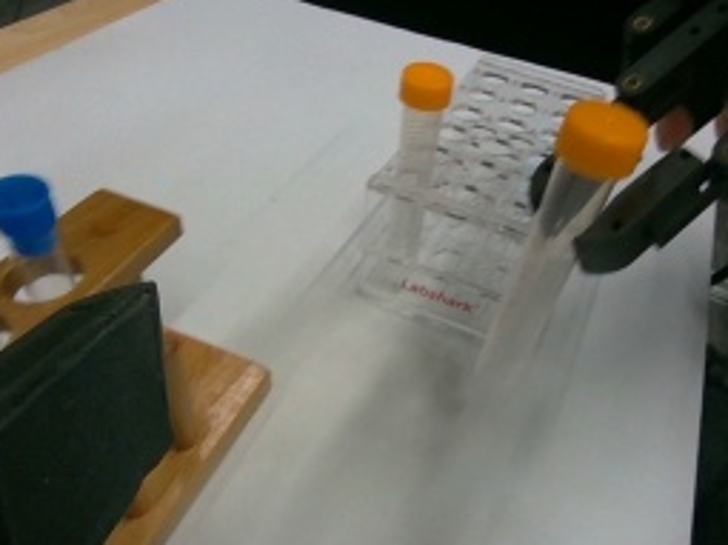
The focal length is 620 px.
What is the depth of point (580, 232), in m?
0.171
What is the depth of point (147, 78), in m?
0.462
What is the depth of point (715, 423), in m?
0.340
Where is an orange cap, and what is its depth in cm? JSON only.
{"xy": [606, 129], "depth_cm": 14.8}
